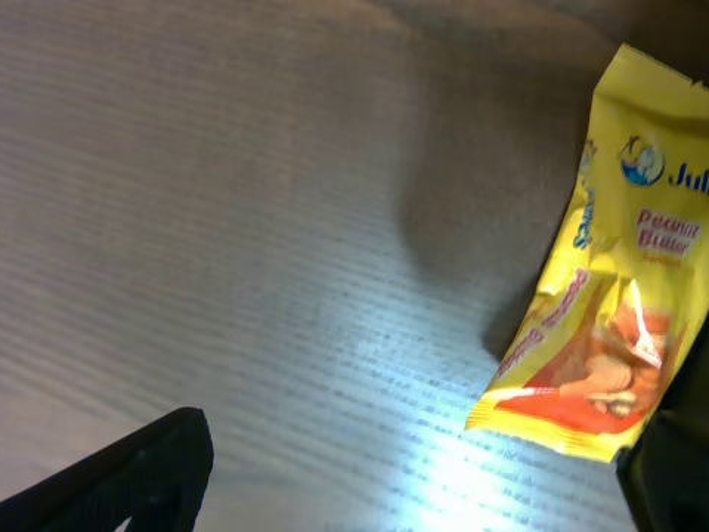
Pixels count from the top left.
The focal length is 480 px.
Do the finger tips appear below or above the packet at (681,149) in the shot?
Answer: below
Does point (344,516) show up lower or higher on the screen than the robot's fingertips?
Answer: lower
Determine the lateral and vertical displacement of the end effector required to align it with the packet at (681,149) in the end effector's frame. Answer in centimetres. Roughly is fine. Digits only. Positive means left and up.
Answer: -7, 4
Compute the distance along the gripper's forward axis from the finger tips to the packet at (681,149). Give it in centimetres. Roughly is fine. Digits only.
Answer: 6
